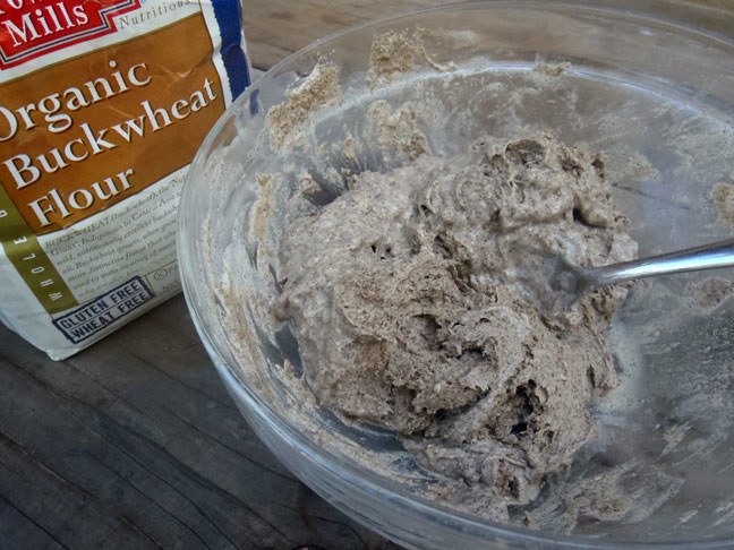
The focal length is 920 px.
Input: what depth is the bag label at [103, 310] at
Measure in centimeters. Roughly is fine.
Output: About 41 centimeters
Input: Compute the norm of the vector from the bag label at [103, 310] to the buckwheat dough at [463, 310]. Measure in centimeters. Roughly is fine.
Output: About 16 centimeters
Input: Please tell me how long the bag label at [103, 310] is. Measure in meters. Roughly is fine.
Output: About 0.04 meters
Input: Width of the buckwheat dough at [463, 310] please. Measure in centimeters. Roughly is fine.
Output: About 14 centimeters
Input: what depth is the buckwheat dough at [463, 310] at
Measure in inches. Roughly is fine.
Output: About 15 inches
